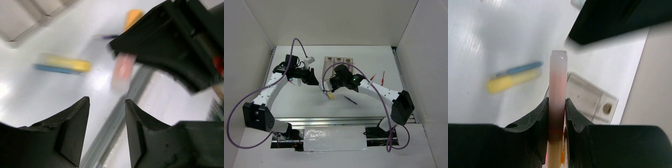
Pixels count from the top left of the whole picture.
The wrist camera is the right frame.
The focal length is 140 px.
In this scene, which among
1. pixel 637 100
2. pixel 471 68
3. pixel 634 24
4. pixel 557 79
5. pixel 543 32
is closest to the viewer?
pixel 634 24

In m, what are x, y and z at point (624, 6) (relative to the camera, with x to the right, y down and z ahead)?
(0.035, -0.043, 0.076)

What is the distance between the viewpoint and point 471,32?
9.11 inches

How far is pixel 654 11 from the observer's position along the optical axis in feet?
0.24

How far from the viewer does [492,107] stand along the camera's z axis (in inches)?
10.80

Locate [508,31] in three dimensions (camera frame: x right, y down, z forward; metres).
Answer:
(-0.107, -0.100, 0.266)

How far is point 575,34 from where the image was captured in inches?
3.65

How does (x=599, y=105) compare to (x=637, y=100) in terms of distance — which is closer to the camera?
(x=599, y=105)

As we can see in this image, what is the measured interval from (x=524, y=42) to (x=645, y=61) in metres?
0.55

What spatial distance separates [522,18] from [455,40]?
0.405ft

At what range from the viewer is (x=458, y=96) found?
9.32 inches

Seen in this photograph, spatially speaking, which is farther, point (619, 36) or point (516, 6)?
point (516, 6)

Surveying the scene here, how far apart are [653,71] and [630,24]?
596 mm

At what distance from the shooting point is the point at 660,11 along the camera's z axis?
0.07 m

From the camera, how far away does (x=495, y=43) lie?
25.7cm

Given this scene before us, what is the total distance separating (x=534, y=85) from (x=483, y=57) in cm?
12.1

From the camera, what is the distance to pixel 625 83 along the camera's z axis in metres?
0.58
